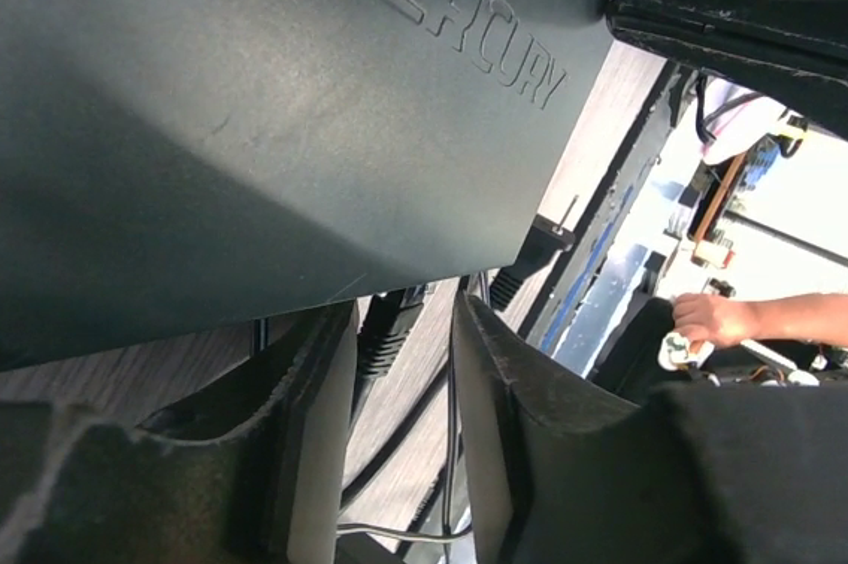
The black plug at (548, 239) lies roughly 4 inches from the fingertips.
